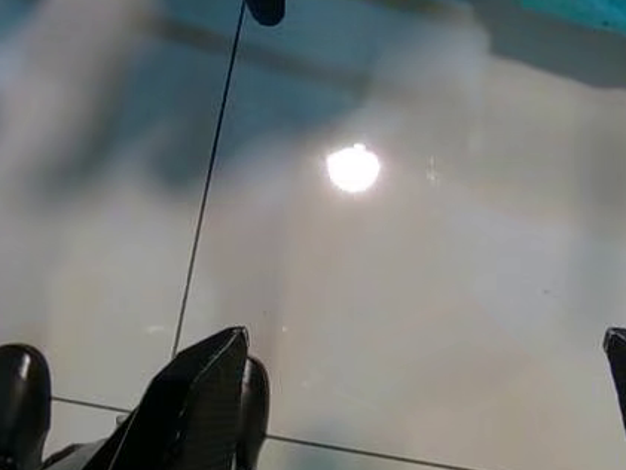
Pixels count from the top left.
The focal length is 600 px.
> What distance separates the surface at (360, 207) from the camera?
(A) 21.2 centimeters
(B) 11.9 centimeters
(C) 67.3 centimeters
(D) 37.8 centimeters
(C) 67.3 centimeters
> Compute the depth of the surface at (191, 393) in camera coordinates.
(A) 18.5 centimeters
(B) 8.7 centimeters
(B) 8.7 centimeters
> depth of the surface at (483, 327)
(A) 31.4 centimeters
(B) 14.9 centimeters
(C) 66.2 centimeters
(C) 66.2 centimeters
> How far does the surface at (152, 211) lie from the point of view of this shot?
(A) 119.7 centimeters
(B) 21.6 centimeters
(C) 67.6 centimeters
(D) 38.2 centimeters
(C) 67.6 centimeters
> Distance of the surface at (268, 281) from the lens?
(A) 66.8 centimeters
(B) 30.9 centimeters
(A) 66.8 centimeters
> How far is the surface at (128, 345) away from the surface at (191, 393)?
(A) 60.8 centimeters
(B) 28.6 centimeters
(C) 13.5 centimeters
(A) 60.8 centimeters
> What depth would a depth sensor at the camera report for the surface at (394, 366)?
(A) 126.5 centimeters
(B) 66.0 centimeters
(C) 464.8 centimeters
(D) 242.4 centimeters
(B) 66.0 centimeters
> What's the depth of the surface at (128, 345) in this frame?
(A) 138.4 centimeters
(B) 66.0 centimeters
(C) 290.2 centimeters
(D) 608.4 centimeters
(B) 66.0 centimeters
